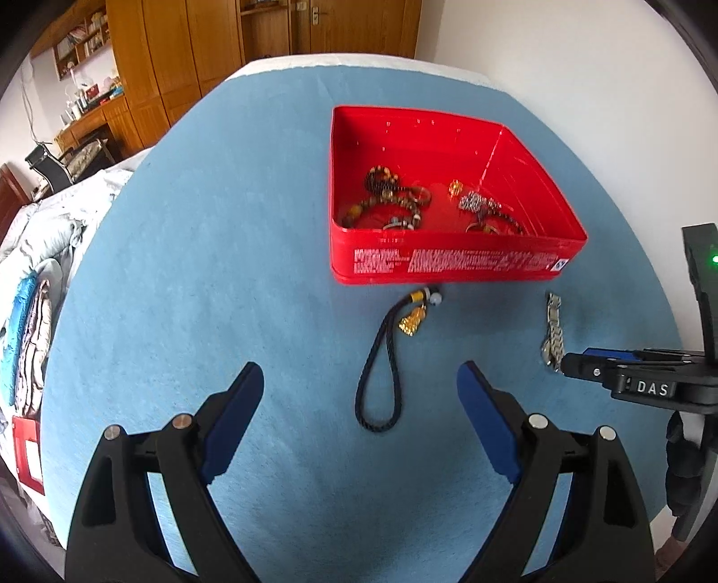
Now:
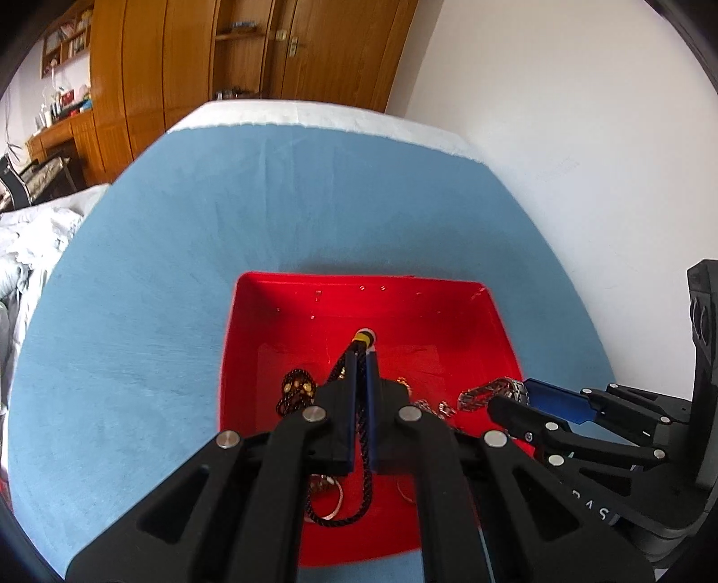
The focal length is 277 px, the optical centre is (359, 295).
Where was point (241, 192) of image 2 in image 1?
[311, 98]
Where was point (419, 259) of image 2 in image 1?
hidden
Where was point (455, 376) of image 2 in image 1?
[496, 188]
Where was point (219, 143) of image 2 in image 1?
[279, 78]
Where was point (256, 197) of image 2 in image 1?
[324, 100]
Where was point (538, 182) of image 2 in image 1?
[554, 102]
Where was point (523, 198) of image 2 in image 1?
[544, 118]
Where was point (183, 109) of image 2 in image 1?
[218, 79]
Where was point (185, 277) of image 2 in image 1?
[278, 137]
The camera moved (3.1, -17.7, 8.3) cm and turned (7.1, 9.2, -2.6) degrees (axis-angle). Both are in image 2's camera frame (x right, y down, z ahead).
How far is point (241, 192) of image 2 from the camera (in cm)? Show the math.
In image 1: (311, 98)
Lens distortion: too large to triangulate
Depth by eye ≈ 37.7 cm
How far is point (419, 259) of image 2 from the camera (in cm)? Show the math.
In image 1: hidden, so can't triangulate
Depth by eye ≈ 36.9 cm
